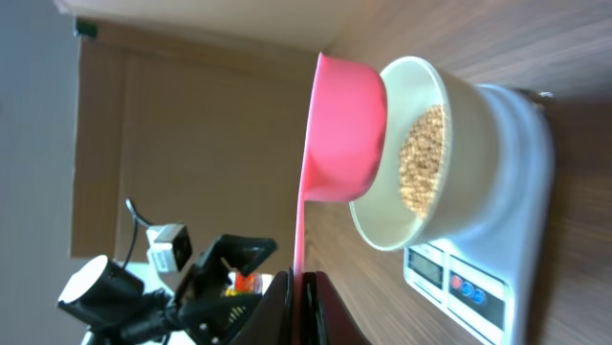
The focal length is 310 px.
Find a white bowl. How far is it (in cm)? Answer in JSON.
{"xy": [422, 86], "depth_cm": 29.2}
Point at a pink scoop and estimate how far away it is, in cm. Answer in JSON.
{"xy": [347, 116], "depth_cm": 12.0}
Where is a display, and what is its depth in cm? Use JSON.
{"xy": [419, 264], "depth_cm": 34.8}
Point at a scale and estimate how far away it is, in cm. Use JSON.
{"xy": [470, 269], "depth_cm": 26.9}
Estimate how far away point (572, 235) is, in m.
0.21
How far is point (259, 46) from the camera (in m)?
1.00
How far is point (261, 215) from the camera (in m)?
1.06
